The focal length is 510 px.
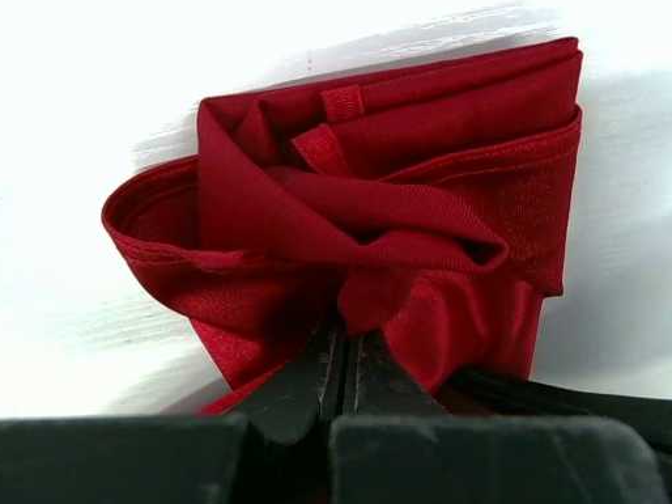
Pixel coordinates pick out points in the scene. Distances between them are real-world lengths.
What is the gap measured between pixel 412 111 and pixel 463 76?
1.5 cm

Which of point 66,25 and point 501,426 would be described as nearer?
point 501,426

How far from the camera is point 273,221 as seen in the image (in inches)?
4.56

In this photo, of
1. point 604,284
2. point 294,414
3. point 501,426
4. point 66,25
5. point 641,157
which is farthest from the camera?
point 604,284

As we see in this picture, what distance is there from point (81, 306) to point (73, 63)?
0.215ft

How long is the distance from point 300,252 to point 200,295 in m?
0.03

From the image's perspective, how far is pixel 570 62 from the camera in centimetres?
12.2

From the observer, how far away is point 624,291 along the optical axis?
172 mm

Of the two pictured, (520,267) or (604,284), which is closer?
(520,267)

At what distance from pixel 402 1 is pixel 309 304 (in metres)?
0.08

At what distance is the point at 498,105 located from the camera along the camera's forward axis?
4.78 inches

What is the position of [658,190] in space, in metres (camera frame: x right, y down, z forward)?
(0.101, -0.019, 0.152)

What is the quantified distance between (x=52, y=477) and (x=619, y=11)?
0.481 ft

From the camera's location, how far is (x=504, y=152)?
0.416 ft

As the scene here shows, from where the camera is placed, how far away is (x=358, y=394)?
0.09 meters

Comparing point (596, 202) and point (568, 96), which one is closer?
point (568, 96)

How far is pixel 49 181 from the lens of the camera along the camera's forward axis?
127mm

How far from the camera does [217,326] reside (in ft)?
0.45

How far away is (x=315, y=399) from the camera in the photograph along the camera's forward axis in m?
0.08

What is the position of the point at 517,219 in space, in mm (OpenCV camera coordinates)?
(51, -9, 140)

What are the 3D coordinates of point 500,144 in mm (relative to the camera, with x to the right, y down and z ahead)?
(41, -27, 126)

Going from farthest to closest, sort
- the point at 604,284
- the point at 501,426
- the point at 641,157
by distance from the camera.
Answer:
the point at 604,284 → the point at 641,157 → the point at 501,426

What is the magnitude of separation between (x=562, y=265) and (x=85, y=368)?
0.15 m
